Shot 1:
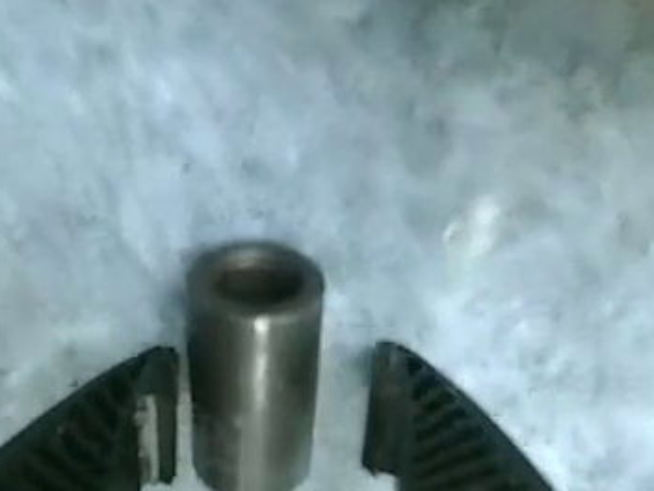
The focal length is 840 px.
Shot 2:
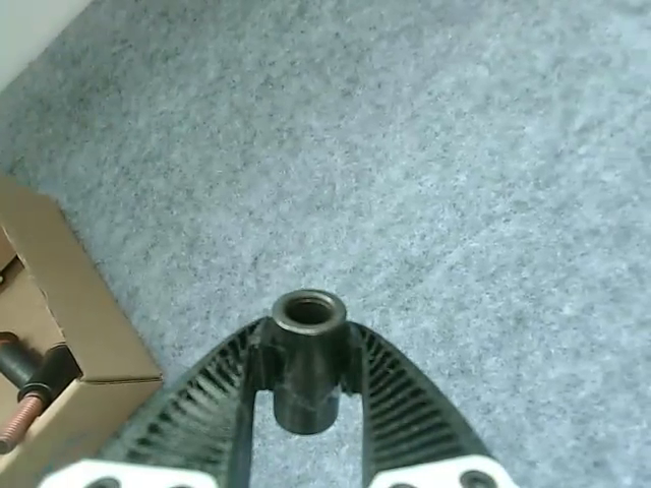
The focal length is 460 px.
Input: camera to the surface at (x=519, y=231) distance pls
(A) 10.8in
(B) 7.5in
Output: B
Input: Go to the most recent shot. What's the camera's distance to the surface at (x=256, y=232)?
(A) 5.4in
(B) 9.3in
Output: B
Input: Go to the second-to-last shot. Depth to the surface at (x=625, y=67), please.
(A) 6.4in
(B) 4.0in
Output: B
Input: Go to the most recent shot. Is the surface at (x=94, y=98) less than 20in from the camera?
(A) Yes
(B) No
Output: A
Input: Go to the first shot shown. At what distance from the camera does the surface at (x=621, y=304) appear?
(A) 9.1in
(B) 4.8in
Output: B
